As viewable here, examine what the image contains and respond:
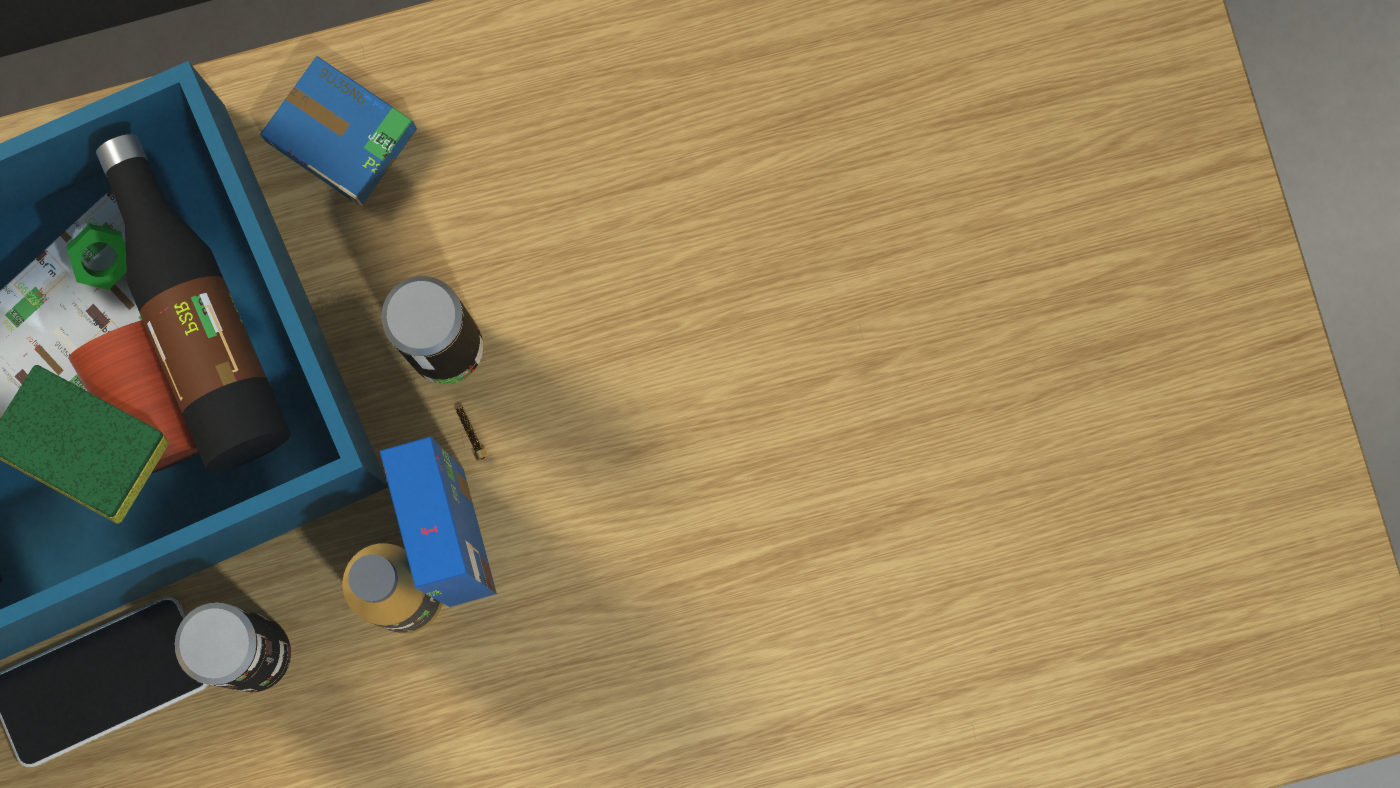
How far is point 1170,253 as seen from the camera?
6.353 ft

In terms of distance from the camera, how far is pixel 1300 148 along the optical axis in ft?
8.577

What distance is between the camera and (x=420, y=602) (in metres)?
1.820

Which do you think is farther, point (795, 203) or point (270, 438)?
point (795, 203)

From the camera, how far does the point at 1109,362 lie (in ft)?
6.321

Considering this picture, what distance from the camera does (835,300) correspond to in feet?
6.363

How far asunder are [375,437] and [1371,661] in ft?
2.306

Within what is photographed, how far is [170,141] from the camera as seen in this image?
196.4 cm

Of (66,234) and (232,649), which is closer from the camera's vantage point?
(232,649)

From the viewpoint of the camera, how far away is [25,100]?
2.662 meters

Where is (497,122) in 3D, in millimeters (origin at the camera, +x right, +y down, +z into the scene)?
(-144, -193, 1966)

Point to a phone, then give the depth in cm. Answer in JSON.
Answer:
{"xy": [94, 683], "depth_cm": 191.0}

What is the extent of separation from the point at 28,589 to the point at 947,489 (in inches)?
25.26

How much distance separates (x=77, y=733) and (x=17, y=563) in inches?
4.99

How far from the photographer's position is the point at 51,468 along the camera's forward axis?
1.824 m

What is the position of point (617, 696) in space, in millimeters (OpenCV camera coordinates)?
(-57, 208, 1905)

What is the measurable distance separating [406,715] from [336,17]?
0.966 metres
